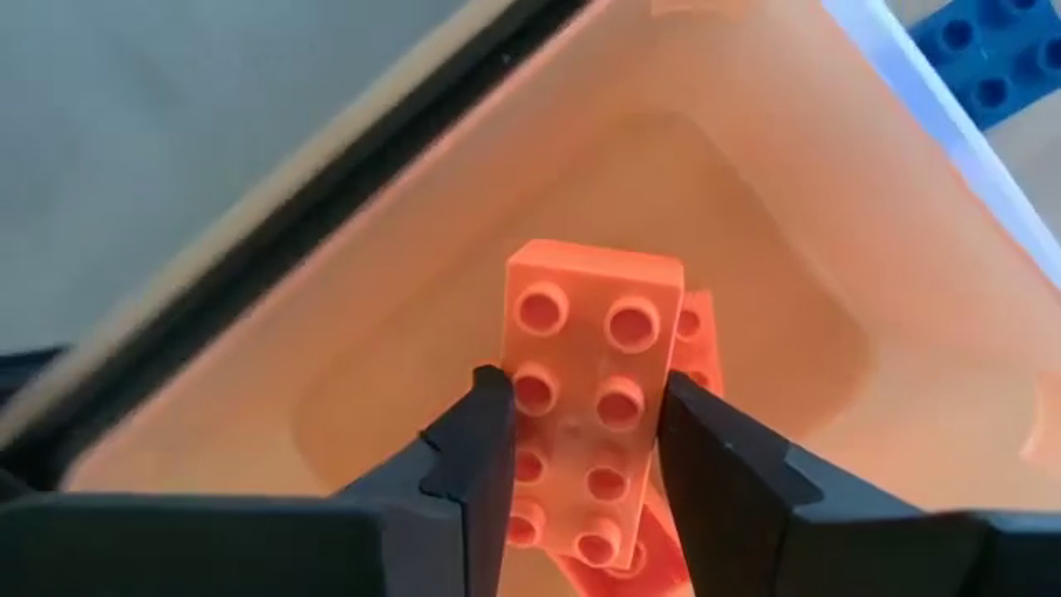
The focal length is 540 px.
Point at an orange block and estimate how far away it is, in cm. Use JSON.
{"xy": [584, 398], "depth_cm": 10.1}
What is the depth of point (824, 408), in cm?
16.2
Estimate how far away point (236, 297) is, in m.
0.17
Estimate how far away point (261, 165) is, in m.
0.18
